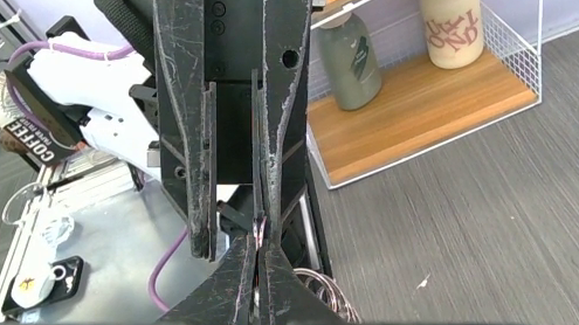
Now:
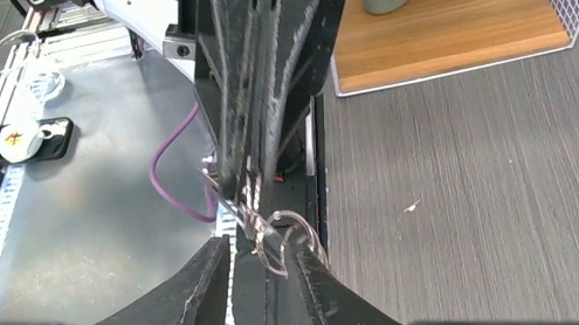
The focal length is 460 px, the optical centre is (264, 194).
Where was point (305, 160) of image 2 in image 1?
[308, 255]
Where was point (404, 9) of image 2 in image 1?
[376, 101]
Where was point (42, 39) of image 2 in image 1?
[53, 189]
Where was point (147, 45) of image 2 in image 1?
[147, 176]
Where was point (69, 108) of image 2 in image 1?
[79, 247]
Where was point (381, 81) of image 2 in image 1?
[368, 167]
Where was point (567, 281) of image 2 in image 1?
out of view
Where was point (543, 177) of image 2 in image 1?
[549, 227]
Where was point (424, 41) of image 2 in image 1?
[400, 124]
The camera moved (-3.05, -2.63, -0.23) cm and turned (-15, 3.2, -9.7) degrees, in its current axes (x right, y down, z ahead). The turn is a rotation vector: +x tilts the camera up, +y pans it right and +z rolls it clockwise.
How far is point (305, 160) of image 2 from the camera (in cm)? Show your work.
Match in image 1: (308, 255)
Lens distortion: small
Without the rotation = (308, 255) rotated by (15, -3.2, 9.7) degrees = (281, 139)
Disparity in x = 281 - 305 = -24 px
Pixels from centre = 281 - 264 = 17 px
Depth = (focal length * move right - pixels from centre * move ahead) / disparity = (460 * (-3.05) - 17 * (-0.23)) / (-24) = (-1403 - (-3.91)) / (-24) = -1399.09 / (-24) = 58.3 cm
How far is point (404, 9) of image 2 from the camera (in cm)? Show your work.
Match in image 1: (376, 101)
Lens distortion: small
Without the rotation = (376, 101) rotated by (15, -3.2, 9.7) degrees = (383, -11)
Disparity in x = 383 - 404 = -21 px
Pixels from centre = 383 - 264 = 119 px
Depth = (focal length * move right - pixels from centre * move ahead) / disparity = (460 * (-3.05) - 119 * (-0.23)) / (-21) = (-1403 - (-27.37)) / (-21) = -1375.63 / (-21) = 65.5 cm
